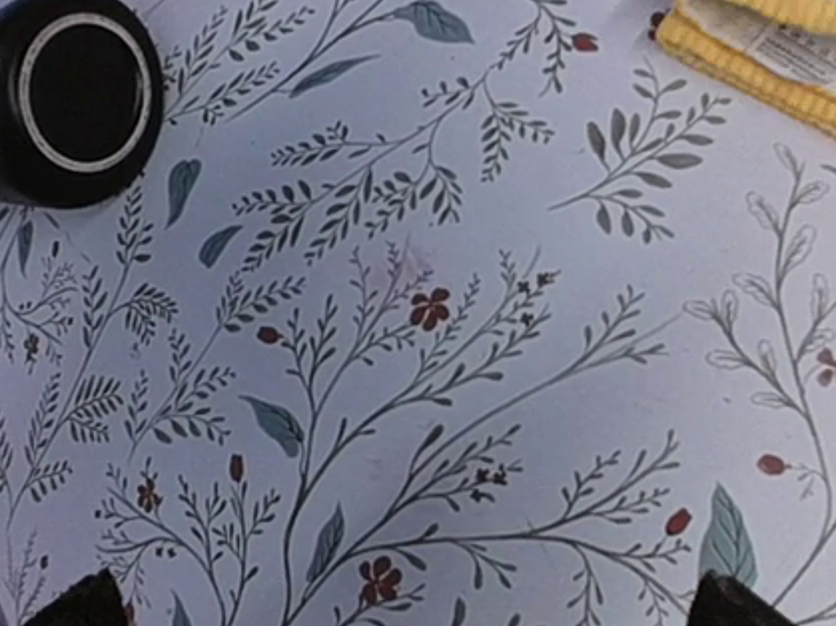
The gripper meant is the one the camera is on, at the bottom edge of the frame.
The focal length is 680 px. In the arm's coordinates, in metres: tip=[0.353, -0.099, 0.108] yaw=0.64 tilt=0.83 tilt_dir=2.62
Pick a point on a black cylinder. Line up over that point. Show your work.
Black cylinder: at (30, 98)
Spot straight below the gripper: (550, 551)
Error right in the image ≈ -0.173 m
Error up in the image ≈ 0.158 m
Image right, in the arm's axes = (cos(yaw), sin(yaw)) = (cos(0.64), sin(0.64)) = (0.802, 0.597)
Image up, in the arm's axes = (-sin(yaw), cos(yaw)) = (-0.597, 0.802)
Move = error right × image right + error up × image up = -0.173 × (0.802, 0.597) + 0.158 × (-0.597, 0.802) = (-0.233, 0.023) m
New position = tip + move = (0.353, -0.099) + (-0.233, 0.023) = (0.120, -0.076) m
Length of the move = √((-0.233)² + 0.023²) = 0.234 m
Lined up before moving (within 0.02 m)? 0.234 ≥ 0.02, so no
